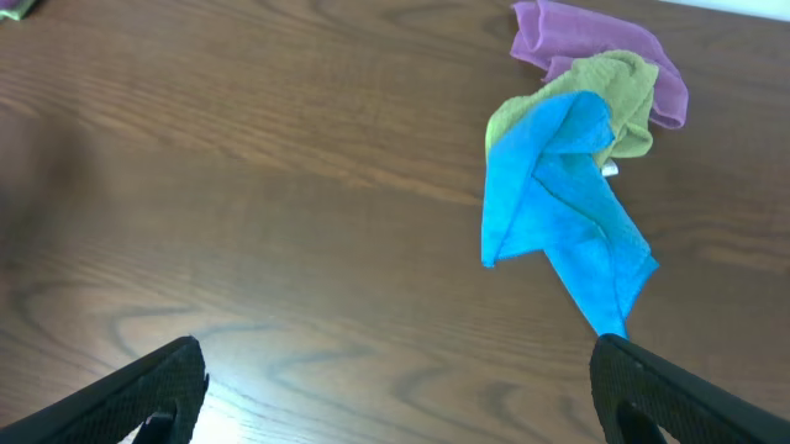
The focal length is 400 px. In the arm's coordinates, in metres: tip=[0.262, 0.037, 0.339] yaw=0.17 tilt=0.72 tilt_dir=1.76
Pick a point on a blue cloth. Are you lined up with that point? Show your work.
Blue cloth: at (552, 210)
Going straight down, the gripper lands at: (398, 347)
Offset right in the picture ≈ 0.163 m
Offset up in the picture ≈ 0.141 m
Picture right, in the arm's axes = (cos(yaw), sin(yaw)) = (cos(0.17), sin(0.17)) = (0.986, 0.169)
Picture up, in the arm's axes = (-sin(yaw), cos(yaw)) = (-0.169, 0.986)
Move = offset right × picture right + offset up × picture up = 0.163 × (0.986, 0.169) + 0.141 × (-0.169, 0.986) = (0.137, 0.167) m
New position = tip + move = (0.262, 0.037) + (0.137, 0.167) = (0.399, 0.204) m
Length of the move = √(0.137² + 0.167²) = 0.216 m
Lined up (within 0.02 m)? 0.216 ≥ 0.02, so no
